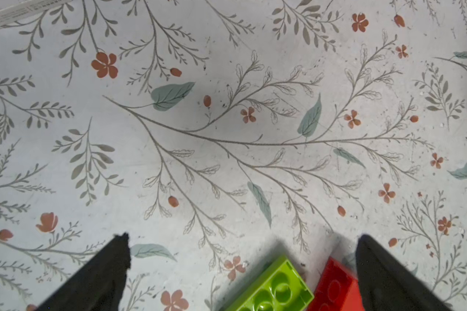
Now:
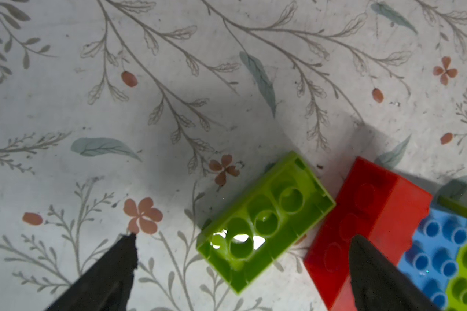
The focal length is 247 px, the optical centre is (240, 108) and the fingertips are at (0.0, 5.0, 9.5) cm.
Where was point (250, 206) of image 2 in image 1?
[254, 298]
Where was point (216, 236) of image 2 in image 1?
out of view
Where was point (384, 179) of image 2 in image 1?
[345, 278]
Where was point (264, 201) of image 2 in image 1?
[264, 294]
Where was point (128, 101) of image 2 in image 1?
[171, 217]
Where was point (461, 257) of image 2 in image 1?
out of view
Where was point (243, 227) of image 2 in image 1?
out of view
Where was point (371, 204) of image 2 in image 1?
[337, 297]
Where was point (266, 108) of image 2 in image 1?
[264, 221]
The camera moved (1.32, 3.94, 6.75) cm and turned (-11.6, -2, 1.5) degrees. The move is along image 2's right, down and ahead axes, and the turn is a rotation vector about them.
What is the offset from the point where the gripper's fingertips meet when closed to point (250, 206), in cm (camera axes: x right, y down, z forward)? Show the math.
In image 1: (254, 298)
Lens distortion: small, but non-square pixels can throw off triangulation
Estimated depth ≈ 11.9 cm
Right of the camera ≈ 0.5 cm
Down from the camera ≈ 4.4 cm
Offset = (right, down, depth) − fingertips = (0.5, 4.4, 11.9) − (0.0, 5.0, 9.5) = (0.5, -0.6, 2.4) cm
If I closed now, would that point be between the fingertips? no
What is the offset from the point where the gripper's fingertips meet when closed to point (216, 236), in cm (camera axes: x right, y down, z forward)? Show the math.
In image 1: out of view, so can't triangulate
Estimated depth ≈ 11.9 cm
Right of the camera ≈ -1.1 cm
Down from the camera ≈ 5.8 cm
Offset = (right, down, depth) − fingertips = (-1.1, 5.8, 11.9) − (0.0, 5.0, 9.5) = (-1.1, 0.8, 2.4) cm
If I closed now, would that point be between the fingertips? no
